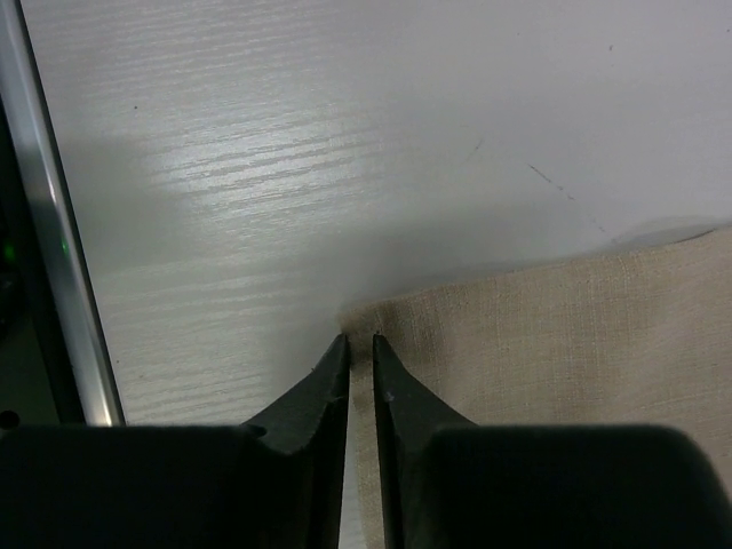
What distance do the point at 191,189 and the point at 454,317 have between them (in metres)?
0.10

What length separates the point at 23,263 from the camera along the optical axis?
131 mm

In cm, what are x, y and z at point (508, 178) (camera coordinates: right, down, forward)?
(4.9, -3.3, 15.1)

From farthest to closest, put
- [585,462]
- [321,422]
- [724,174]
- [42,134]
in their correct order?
[724,174], [42,134], [321,422], [585,462]

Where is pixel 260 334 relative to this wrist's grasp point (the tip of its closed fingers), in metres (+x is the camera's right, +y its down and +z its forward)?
(-0.033, -0.001, 0.001)

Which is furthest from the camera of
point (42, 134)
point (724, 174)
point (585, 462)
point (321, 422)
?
point (724, 174)

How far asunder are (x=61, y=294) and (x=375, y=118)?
0.11 meters

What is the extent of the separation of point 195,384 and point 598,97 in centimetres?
16.8

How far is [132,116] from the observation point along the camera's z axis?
0.455ft

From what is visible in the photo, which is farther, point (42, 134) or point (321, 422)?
point (42, 134)

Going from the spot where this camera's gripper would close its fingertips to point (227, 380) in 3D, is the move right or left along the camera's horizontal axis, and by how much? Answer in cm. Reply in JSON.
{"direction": "left", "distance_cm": 4.4}

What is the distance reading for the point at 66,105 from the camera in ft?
0.45

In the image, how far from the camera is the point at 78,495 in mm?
30

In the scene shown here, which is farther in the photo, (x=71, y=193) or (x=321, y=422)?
(x=71, y=193)

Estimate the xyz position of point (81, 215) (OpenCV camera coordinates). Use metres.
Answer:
(-0.090, -0.019, 0.140)

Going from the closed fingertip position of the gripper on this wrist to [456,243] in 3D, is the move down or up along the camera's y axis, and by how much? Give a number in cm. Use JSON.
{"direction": "up", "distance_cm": 3.2}

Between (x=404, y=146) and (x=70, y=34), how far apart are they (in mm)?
108

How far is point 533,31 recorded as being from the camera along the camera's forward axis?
0.477ft

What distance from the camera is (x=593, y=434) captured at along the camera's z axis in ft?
0.11

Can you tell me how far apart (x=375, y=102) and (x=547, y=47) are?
60mm

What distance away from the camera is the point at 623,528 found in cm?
2.9

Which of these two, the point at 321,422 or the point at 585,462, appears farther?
the point at 321,422

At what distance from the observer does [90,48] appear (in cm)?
13.5

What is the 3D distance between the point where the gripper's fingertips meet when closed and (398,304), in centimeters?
1.8

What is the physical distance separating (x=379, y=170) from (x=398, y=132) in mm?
14

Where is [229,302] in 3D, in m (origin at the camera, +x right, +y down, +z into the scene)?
(-0.045, 0.009, 0.148)

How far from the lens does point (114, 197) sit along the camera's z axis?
14.1 cm
